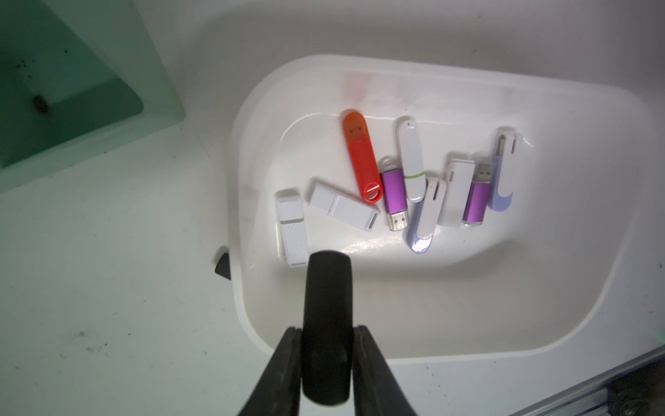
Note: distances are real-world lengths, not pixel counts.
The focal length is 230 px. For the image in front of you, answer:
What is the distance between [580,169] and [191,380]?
14.49 inches

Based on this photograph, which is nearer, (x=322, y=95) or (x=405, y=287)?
(x=322, y=95)

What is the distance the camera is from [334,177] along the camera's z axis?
0.181 meters

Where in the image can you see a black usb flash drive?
[327,284]

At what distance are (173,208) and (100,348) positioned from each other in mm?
139

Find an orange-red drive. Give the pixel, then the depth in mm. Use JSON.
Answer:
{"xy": [359, 158], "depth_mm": 170}

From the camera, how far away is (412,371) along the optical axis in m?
0.245

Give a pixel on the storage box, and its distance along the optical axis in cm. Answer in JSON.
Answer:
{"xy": [449, 306], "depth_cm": 19.9}

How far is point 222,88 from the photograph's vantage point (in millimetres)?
158

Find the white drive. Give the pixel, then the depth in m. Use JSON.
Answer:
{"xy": [292, 227], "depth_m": 0.182}

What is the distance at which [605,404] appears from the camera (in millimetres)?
296

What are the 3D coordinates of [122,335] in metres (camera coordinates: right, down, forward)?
(-0.176, 0.103, 0.197)

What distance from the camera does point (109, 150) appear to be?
16.0cm

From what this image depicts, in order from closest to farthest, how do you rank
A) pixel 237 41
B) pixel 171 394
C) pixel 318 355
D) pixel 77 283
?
pixel 318 355, pixel 237 41, pixel 77 283, pixel 171 394

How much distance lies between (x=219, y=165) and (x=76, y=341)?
7.41 inches

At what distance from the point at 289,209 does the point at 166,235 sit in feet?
0.319

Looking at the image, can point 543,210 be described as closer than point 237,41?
No

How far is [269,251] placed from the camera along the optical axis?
19.2 cm

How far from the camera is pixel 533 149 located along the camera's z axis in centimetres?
19.4

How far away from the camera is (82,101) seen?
0.149 metres

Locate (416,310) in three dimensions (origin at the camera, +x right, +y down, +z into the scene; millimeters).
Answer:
(73, 83, 196)
